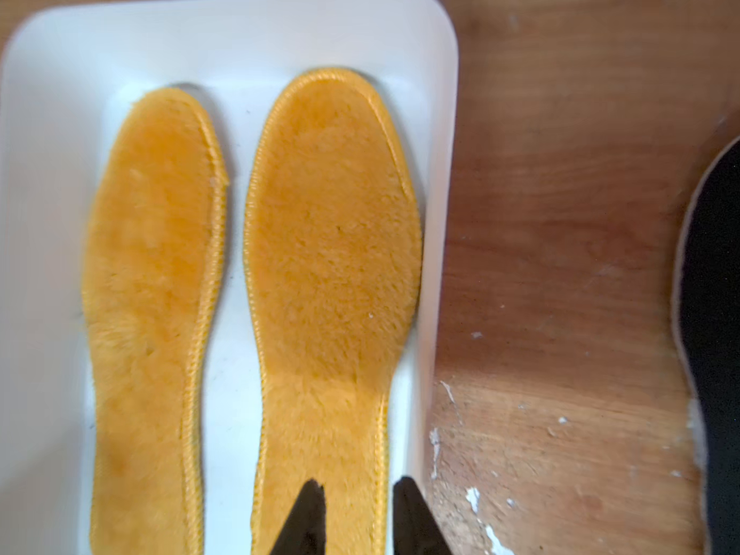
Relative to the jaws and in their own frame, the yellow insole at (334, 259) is 1.1 centimeters to the left, 3.1 centimeters up and 8.2 centimeters forward.
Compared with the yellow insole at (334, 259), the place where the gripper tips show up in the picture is lower.
